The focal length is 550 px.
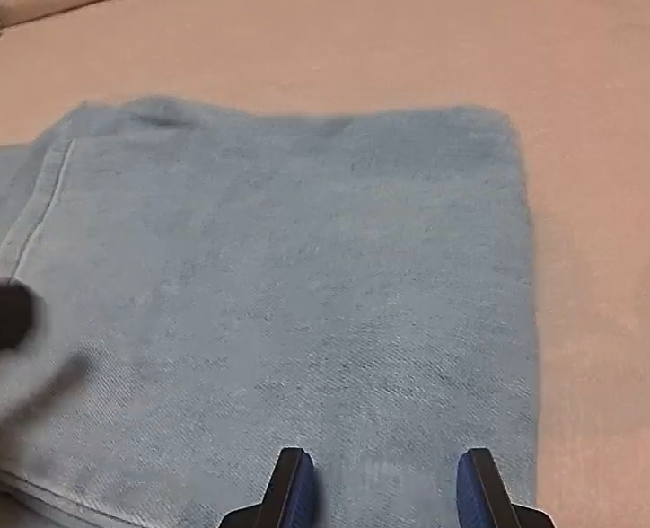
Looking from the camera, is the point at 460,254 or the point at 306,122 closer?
the point at 460,254

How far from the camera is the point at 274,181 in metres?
0.19

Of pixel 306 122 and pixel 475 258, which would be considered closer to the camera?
pixel 475 258

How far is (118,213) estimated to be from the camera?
0.19 meters

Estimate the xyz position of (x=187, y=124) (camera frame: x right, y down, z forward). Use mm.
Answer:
(-59, -60, 226)

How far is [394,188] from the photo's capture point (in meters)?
0.18

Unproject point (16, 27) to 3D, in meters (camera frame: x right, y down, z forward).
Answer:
(-0.383, -0.295, 0.559)

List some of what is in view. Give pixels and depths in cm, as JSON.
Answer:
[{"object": "jeans", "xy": [281, 293], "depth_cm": 15.3}]

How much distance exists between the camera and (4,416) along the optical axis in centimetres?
12.8

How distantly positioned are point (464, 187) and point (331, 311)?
6.2 cm

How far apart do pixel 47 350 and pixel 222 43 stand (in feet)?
0.80

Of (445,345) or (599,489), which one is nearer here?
(599,489)

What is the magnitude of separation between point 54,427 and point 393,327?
0.300ft

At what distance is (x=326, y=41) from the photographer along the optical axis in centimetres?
30.0

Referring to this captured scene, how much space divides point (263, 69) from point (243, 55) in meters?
0.03

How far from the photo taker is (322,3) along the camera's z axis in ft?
1.21

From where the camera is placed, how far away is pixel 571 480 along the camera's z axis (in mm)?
102

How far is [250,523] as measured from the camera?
83 mm
